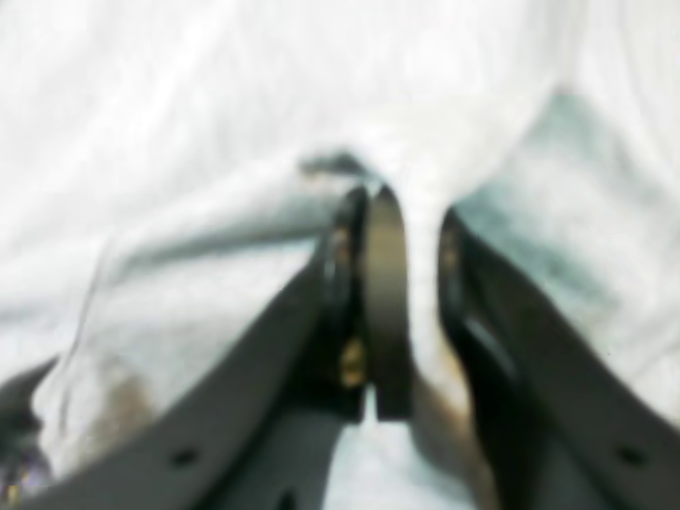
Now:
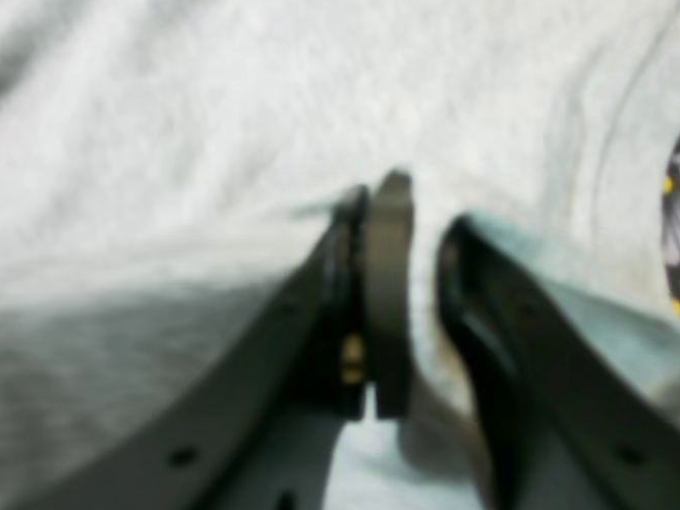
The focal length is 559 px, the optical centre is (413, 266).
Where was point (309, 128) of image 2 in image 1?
out of view
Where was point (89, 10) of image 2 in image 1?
out of view
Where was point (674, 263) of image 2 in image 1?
out of view
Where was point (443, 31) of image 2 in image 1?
out of view
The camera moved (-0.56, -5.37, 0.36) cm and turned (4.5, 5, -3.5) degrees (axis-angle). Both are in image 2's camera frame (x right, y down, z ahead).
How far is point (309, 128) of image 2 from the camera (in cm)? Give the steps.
In image 1: out of view, so can't triangulate
Depth ≈ 18.8 cm
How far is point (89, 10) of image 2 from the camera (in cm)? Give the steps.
In image 1: out of view, so can't triangulate
Depth ≈ 20.4 cm
